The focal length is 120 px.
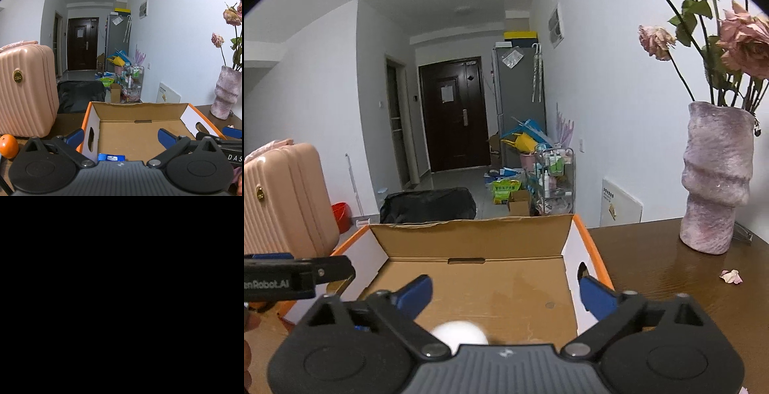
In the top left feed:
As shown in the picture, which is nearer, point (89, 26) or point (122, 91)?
point (122, 91)

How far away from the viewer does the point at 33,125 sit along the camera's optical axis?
213 mm

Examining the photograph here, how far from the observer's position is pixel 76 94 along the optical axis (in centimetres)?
100.5

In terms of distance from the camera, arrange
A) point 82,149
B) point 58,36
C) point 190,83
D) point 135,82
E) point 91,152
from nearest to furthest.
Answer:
1. point 82,149
2. point 91,152
3. point 190,83
4. point 135,82
5. point 58,36

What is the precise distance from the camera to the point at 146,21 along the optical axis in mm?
1608

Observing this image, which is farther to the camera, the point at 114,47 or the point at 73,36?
the point at 73,36

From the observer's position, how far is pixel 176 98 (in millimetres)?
1079

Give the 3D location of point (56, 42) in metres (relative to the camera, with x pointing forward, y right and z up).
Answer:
(2.949, -2.044, 1.773)

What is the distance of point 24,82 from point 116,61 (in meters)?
2.325

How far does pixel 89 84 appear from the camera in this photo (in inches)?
39.96

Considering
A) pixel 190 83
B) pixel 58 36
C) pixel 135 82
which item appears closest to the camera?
pixel 190 83

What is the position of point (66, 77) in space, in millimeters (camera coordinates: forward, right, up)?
(3455, -1771, 685)

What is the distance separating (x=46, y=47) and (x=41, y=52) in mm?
57

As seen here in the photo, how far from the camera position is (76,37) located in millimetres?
3717

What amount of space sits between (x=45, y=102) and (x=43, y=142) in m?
0.188

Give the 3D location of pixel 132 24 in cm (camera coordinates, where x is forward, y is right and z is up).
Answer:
(228.2, 26.5, 171.0)

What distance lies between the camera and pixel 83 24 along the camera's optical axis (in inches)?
140.05

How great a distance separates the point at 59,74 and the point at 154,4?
3.372 m

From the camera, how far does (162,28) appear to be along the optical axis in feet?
4.036

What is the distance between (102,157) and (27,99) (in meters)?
0.199

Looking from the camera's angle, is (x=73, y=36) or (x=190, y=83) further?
(x=73, y=36)

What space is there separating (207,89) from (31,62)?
98.6cm

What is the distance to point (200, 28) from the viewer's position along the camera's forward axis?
0.659m
